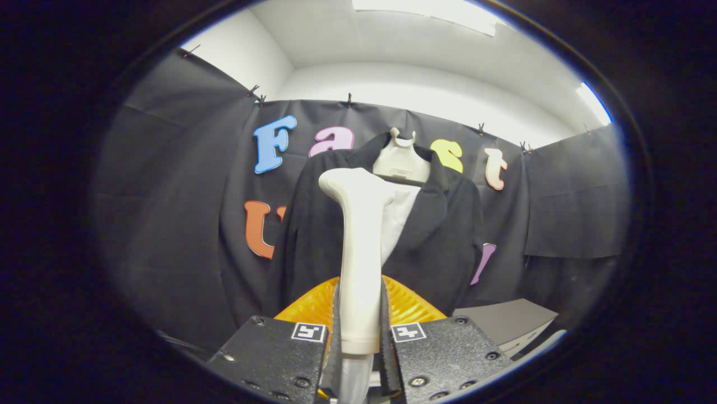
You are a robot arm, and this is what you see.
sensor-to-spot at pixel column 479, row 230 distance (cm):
31.4
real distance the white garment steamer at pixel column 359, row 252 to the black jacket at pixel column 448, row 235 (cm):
24.8
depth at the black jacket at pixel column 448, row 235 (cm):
30.7
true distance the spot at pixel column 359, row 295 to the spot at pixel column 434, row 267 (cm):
24.1
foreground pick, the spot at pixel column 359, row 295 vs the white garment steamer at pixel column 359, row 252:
spot at pixel column 359, row 295
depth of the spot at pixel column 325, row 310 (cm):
8.6
